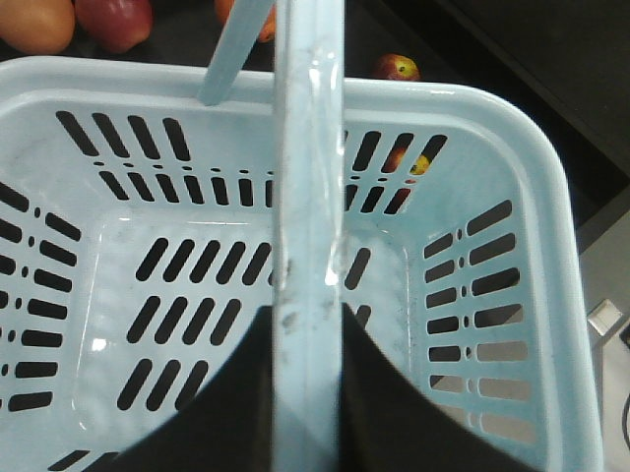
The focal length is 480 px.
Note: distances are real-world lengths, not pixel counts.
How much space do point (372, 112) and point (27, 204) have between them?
0.623 feet

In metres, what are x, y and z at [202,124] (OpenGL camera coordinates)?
(-0.050, 0.046, -0.239)

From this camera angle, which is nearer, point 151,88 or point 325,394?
point 325,394

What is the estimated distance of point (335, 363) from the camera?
0.085m

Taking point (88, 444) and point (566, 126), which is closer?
point (88, 444)

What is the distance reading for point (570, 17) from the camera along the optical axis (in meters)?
0.689

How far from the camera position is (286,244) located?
9.5 cm

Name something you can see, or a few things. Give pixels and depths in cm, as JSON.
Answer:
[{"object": "basket", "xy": [536, 167], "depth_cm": 21.9}]

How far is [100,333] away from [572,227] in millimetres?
277

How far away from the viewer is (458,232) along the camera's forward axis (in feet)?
0.940

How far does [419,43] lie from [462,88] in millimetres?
662

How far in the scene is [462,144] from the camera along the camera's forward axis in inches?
9.44

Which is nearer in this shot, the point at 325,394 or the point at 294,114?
the point at 325,394

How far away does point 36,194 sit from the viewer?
0.881ft

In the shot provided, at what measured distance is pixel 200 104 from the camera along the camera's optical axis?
0.747ft

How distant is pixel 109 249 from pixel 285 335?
281 millimetres

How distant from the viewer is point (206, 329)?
0.322 m

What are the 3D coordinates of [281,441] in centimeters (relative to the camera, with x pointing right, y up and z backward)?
(-0.3, -2.9, -6.3)
